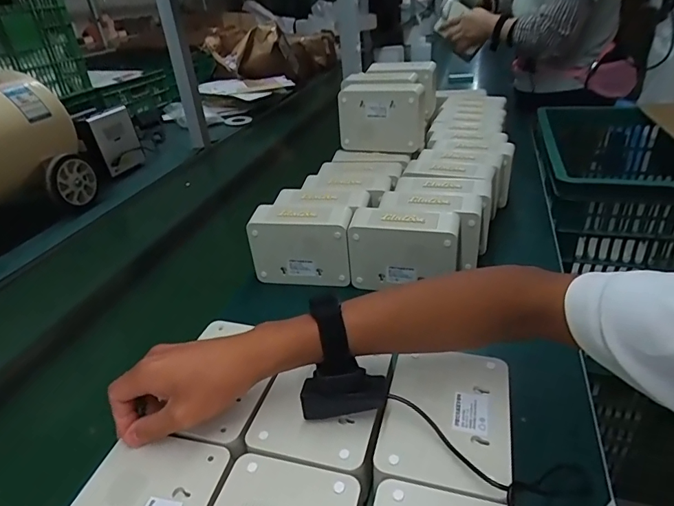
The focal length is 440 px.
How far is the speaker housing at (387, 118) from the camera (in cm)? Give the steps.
Endpoints: (338, 120), (426, 120)
Real size ≈ 15.4 cm
Apparent size = 426 - 338 = 88 px
Depth = focal length * real size / apparent size = 440 * 15.4 / 88 = 77.0 cm
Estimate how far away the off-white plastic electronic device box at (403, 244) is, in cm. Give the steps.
Endpoints: (348, 247), (458, 247)
Real size ≈ 15.0 cm
Apparent size = 458 - 348 = 110 px
Depth = focal length * real size / apparent size = 440 * 15.0 / 110 = 60.0 cm
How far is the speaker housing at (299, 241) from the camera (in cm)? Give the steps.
Endpoints: (249, 244), (347, 245)
Real size ≈ 14.3 cm
Apparent size = sqrt((347 - 249)^2 + (245 - 244)^2) = 98 px
Depth = focal length * real size / apparent size = 440 * 14.3 / 98 = 64.2 cm
